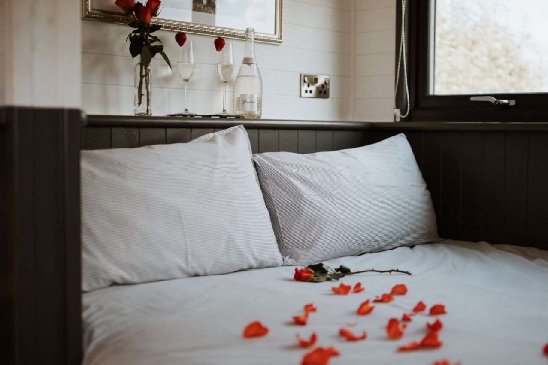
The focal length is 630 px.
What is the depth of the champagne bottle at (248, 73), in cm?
229.3
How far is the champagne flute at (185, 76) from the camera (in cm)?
216.2
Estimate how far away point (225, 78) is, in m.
2.279
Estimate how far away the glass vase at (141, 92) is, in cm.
203.3
